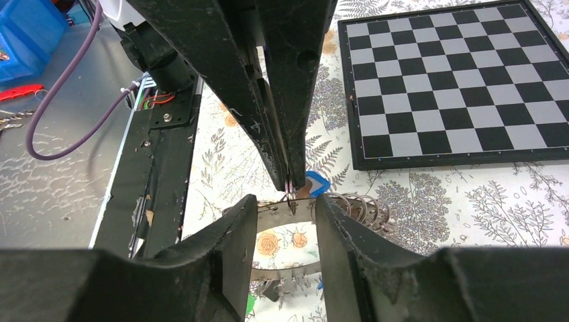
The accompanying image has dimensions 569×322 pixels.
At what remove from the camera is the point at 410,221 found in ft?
1.126

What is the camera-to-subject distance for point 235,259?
3.62 inches

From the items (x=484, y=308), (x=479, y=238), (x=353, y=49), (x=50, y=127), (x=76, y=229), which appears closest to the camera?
(x=484, y=308)

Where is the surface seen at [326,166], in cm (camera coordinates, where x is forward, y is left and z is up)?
(39.9, -5.4, -0.3)

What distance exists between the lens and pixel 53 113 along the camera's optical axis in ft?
1.807

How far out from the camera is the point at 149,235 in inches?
15.18

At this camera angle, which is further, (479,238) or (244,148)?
(244,148)

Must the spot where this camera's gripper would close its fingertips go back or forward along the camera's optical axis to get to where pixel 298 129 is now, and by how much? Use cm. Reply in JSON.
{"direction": "back", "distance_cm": 2.4}

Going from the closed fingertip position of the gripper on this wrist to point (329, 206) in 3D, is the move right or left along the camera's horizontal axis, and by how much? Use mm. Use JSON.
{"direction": "right", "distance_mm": 18}

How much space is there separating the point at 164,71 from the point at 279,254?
347 millimetres

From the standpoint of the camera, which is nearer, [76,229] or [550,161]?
[550,161]

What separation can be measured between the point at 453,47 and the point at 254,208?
0.466 meters

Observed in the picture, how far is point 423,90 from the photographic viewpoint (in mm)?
416

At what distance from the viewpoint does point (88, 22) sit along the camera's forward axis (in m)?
0.705

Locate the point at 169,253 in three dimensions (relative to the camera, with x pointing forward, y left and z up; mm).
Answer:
(75, 31, -23)

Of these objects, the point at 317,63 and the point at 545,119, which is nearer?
the point at 317,63

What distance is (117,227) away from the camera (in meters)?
0.397

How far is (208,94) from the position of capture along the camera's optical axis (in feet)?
1.678

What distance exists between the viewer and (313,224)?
1.182 ft

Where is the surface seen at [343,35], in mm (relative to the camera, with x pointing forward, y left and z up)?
(510, -100, 228)

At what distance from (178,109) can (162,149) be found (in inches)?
3.18

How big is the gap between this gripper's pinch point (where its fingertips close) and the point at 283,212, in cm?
1.5

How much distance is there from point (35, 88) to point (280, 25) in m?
0.733

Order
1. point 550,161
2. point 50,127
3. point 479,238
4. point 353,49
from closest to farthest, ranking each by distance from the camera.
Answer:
point 479,238
point 550,161
point 353,49
point 50,127

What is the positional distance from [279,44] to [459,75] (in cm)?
42.5

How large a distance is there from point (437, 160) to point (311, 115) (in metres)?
0.189

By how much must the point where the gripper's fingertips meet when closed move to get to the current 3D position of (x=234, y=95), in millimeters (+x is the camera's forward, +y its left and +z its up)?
(-40, 19, 44)
